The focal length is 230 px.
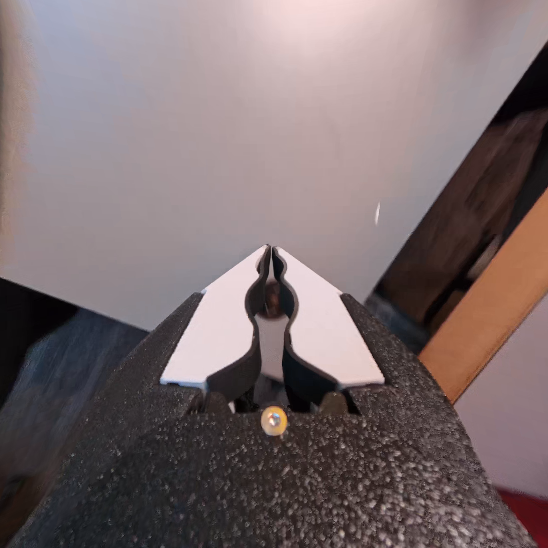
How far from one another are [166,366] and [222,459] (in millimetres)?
32

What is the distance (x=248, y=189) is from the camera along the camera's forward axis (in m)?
0.162

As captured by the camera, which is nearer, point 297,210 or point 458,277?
point 297,210

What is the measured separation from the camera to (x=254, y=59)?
140mm

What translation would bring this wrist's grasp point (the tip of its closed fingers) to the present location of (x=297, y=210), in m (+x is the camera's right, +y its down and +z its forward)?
(0.018, -0.033, 0.019)

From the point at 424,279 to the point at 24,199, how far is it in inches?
55.29

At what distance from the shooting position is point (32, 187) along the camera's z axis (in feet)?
0.459

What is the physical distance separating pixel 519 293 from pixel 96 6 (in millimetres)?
292

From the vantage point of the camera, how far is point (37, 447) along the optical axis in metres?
0.936

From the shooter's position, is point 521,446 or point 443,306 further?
point 443,306

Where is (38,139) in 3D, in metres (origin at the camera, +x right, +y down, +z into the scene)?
(-0.137, -0.078, 0.134)

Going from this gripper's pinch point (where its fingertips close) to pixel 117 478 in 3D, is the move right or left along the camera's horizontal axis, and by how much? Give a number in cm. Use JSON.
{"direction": "left", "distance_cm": 3.0}

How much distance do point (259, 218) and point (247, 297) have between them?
90 millimetres

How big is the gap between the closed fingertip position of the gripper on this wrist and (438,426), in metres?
0.117

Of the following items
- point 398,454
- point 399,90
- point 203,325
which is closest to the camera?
point 398,454

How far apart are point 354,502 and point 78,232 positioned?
19.4 centimetres

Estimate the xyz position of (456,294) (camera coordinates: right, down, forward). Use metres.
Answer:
(0.950, 0.109, 1.196)

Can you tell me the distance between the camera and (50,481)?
3.226 ft

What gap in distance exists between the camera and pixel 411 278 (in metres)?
1.170

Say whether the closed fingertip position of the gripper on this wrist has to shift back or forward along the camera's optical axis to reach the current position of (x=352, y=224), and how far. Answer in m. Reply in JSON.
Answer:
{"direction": "forward", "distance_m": 0.028}

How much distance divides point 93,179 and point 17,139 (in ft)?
0.131

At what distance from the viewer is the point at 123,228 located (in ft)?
0.511

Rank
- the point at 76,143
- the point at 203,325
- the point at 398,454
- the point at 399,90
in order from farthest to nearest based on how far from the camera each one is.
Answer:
the point at 399,90 > the point at 76,143 > the point at 203,325 > the point at 398,454

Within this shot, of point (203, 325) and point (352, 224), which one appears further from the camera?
point (352, 224)

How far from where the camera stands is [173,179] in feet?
0.500

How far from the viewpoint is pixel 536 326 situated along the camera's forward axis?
0.135 m

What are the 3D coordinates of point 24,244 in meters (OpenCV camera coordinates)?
(-0.161, -0.019, 0.148)
